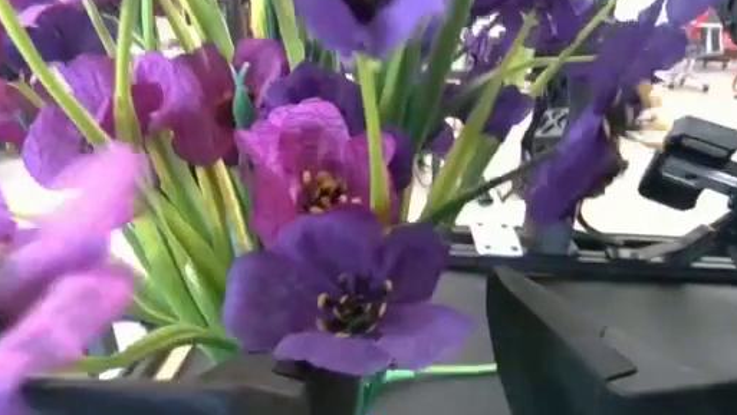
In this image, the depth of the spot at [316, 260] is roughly 3.3 inches.
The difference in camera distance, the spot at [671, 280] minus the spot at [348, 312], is 16.2 inches.
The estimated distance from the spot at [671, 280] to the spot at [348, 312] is 21.0 inches.
